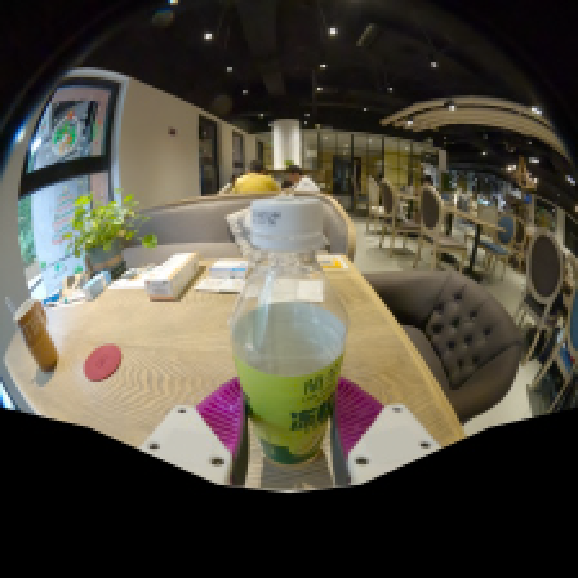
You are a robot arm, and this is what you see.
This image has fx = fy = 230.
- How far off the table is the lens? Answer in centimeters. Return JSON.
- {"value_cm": 22.9}
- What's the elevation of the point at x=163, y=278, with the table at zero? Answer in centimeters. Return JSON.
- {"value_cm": 5.0}
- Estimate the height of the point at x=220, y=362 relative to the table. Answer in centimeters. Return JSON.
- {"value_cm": 0.0}
